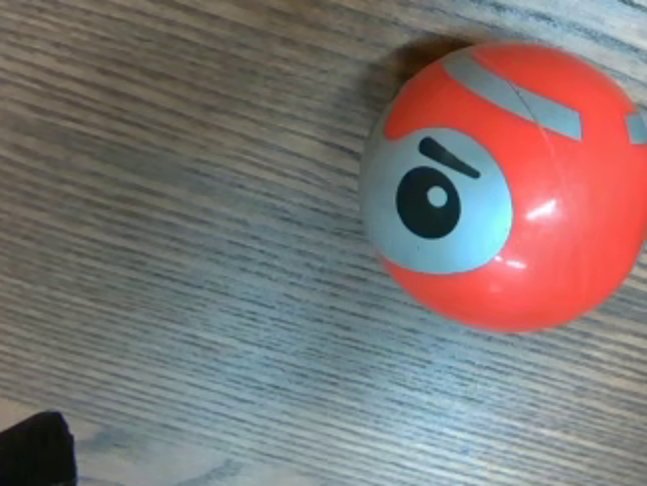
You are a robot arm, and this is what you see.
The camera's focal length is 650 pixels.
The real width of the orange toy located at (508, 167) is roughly 5.3 cm.
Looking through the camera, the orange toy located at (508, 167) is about 10.7 cm away.
